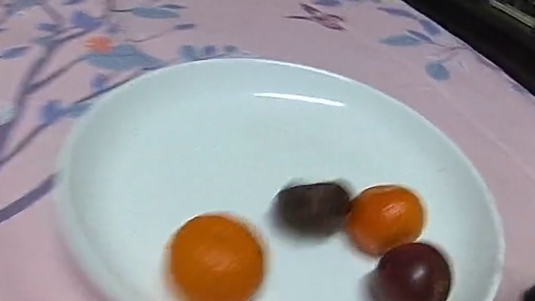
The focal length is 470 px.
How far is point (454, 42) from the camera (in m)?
0.468
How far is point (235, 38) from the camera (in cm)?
43.4
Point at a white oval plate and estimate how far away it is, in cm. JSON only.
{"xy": [186, 141], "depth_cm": 30.3}
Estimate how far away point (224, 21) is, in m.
0.462
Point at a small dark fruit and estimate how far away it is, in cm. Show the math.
Position in the image: (313, 210)
Edges: (276, 212), (350, 207)
Size in pixels = sqrt((350 - 276)^2 + (212 - 207)^2) = 74 px
True size: about 4.0 cm
Depth = focal length * true size / size in pixels = 470 * 4.0 / 74 = 25.4 cm
